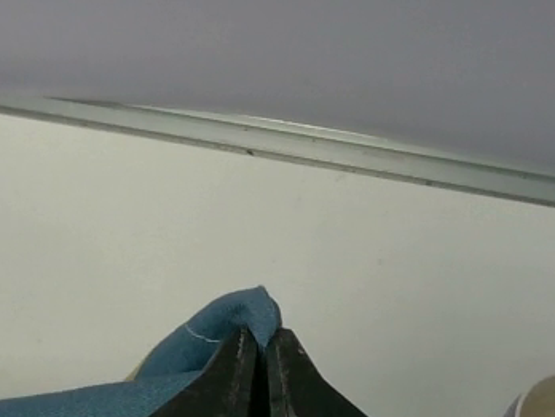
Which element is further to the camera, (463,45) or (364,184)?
(364,184)

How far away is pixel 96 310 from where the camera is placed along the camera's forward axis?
1.889 ft

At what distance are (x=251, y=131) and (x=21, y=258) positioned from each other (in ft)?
0.877

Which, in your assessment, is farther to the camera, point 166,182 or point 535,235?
point 166,182

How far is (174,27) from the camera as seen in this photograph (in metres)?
0.578

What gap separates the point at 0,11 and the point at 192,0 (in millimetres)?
211

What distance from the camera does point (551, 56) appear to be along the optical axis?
0.502 meters

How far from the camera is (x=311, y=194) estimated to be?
63.0 centimetres

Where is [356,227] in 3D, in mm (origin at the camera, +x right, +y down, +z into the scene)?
(75, 19, 607)

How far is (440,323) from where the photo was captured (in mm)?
552

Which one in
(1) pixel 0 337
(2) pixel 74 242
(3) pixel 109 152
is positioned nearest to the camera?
(1) pixel 0 337

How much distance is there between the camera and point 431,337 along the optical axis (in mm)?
545

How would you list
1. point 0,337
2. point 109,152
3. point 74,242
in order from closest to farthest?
point 0,337, point 74,242, point 109,152

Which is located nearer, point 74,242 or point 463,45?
point 463,45

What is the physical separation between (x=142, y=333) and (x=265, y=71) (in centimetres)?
26.8

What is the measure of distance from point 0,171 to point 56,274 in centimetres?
15.1

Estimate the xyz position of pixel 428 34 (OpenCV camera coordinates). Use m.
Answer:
(0.120, -0.138, 0.512)

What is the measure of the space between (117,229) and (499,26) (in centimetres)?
38.9

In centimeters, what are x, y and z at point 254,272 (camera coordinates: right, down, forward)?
(-2.2, 6.0, 58.9)

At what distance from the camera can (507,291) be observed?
1.850 feet

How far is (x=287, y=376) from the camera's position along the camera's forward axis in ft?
0.341

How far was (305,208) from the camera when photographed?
24.51 inches

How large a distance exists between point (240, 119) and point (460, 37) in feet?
0.821
